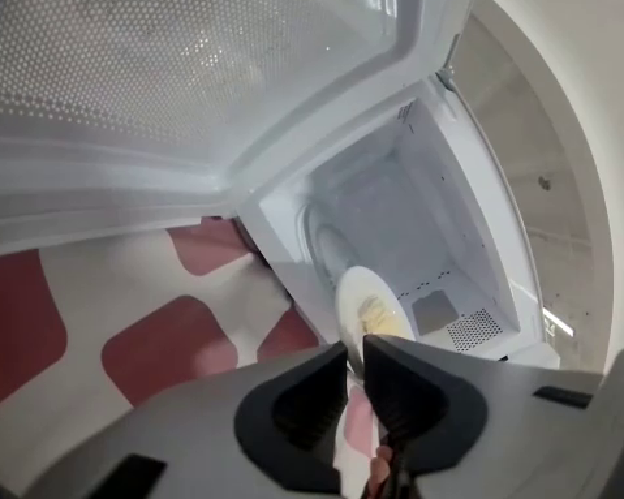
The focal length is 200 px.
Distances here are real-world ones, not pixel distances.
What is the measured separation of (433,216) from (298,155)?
31.0 centimetres

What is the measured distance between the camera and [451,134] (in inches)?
4.64

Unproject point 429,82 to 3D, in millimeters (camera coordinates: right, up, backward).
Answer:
(89, 135, -109)

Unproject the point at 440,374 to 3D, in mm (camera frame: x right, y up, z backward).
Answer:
(45, -47, -55)

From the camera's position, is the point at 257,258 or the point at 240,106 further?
the point at 257,258

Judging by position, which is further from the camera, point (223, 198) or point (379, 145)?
point (379, 145)

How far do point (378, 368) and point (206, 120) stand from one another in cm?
15.2

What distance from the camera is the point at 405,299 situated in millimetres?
377

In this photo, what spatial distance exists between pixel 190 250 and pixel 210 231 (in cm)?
3.3

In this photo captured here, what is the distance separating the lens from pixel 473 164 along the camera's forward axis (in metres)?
0.118

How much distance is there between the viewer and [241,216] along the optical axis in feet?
0.645

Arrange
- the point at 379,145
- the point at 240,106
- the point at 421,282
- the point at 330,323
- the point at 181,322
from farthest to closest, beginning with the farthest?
the point at 421,282, the point at 379,145, the point at 330,323, the point at 181,322, the point at 240,106

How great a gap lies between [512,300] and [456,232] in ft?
0.601

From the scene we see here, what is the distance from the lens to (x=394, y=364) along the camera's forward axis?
74 millimetres

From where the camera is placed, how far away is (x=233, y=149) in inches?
4.57

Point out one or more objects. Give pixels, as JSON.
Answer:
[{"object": "plate", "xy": [370, 302]}]

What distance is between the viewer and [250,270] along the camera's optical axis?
0.207 meters

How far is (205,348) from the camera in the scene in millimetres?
129
